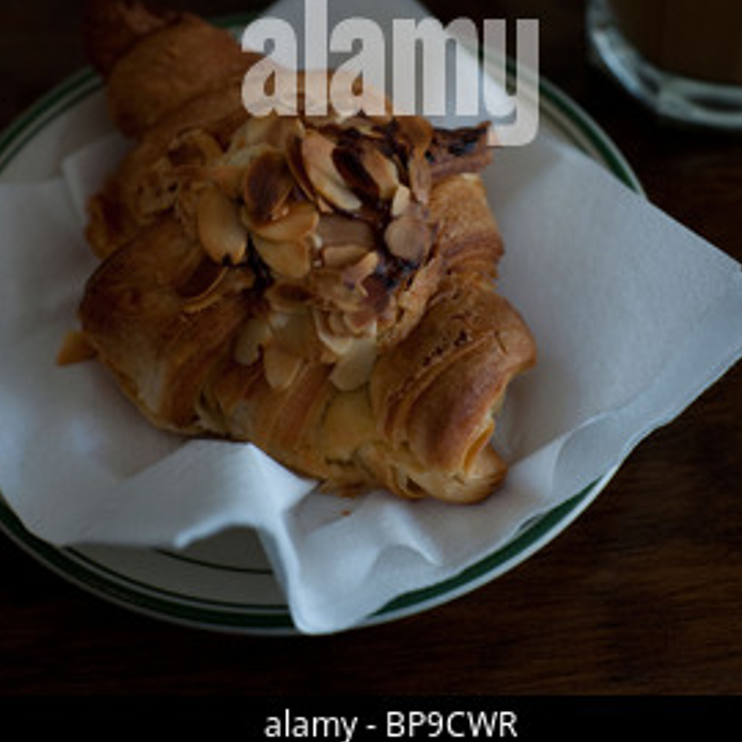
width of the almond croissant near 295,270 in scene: 3.7 inches
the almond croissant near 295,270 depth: 19.0 inches
